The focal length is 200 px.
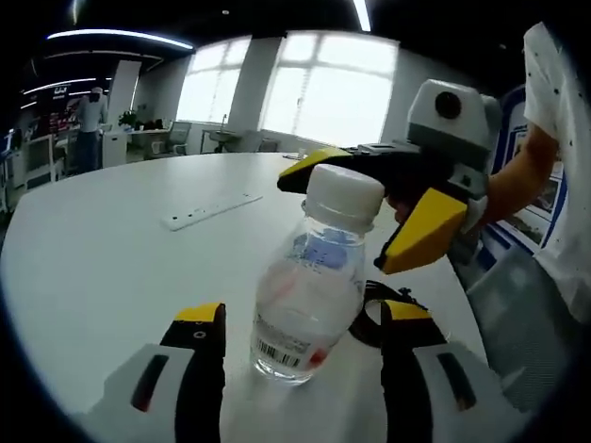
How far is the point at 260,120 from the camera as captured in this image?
270.3 centimetres

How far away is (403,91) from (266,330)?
2762 millimetres

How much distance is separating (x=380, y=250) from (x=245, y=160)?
0.877 metres

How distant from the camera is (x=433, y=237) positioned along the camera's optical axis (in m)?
0.072

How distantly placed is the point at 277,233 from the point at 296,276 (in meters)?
0.314

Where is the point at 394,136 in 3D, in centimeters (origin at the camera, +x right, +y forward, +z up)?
(120.8, 205.2, 104.5)

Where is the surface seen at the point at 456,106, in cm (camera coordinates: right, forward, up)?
(12.0, 9.2, 8.6)

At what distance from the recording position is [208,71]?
281.1 cm

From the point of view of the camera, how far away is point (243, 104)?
2712mm

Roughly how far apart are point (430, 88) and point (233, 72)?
12.438ft

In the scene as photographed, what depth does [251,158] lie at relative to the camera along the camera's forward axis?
113.4 centimetres

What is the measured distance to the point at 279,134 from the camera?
2671 millimetres

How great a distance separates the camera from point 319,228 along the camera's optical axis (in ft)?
0.251

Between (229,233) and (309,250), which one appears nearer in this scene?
(309,250)

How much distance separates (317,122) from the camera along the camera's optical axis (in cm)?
244.4

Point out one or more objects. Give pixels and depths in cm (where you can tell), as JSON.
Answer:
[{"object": "black cable", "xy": [373, 319]}, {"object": "white table", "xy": [101, 276]}, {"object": "clear plastic water bottle", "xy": [307, 295]}, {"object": "white cap", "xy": [343, 192], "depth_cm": 6.8}, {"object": "white power strip", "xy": [208, 212], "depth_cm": 39.8}]

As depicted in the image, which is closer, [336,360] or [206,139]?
[336,360]

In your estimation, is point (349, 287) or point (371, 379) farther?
point (371, 379)
